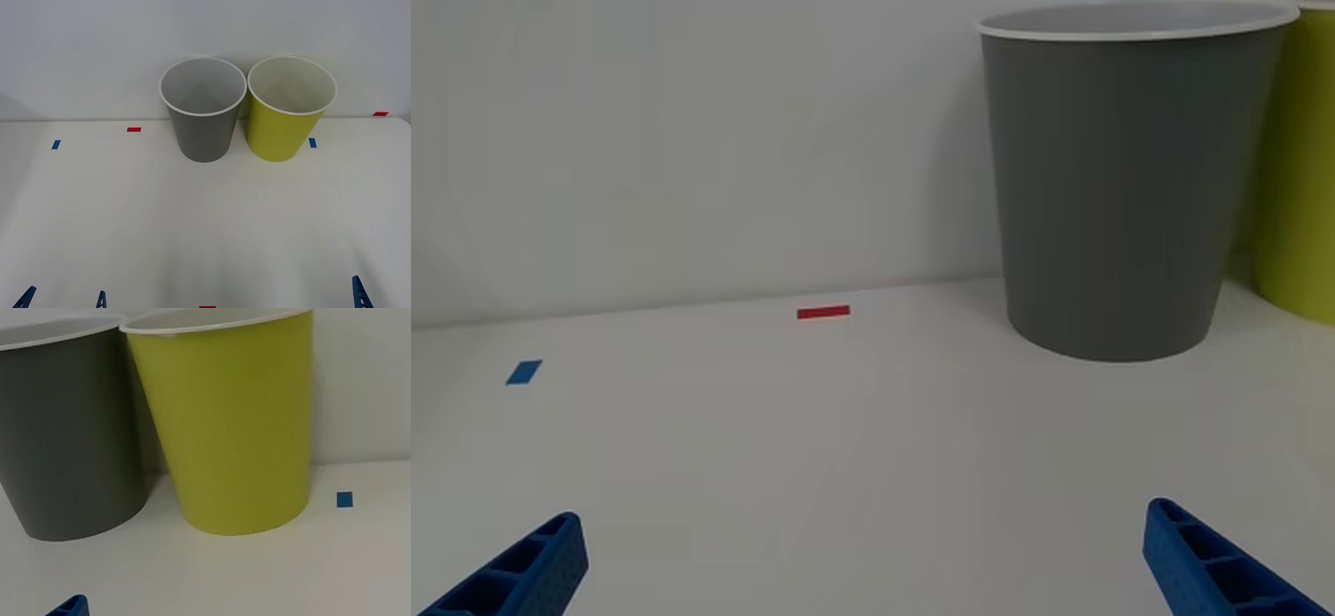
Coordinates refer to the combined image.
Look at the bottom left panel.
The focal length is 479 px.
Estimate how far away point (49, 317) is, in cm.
61.0
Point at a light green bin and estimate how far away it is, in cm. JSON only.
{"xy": [230, 423], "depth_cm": 46.2}
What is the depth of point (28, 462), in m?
0.504
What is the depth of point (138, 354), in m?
0.456
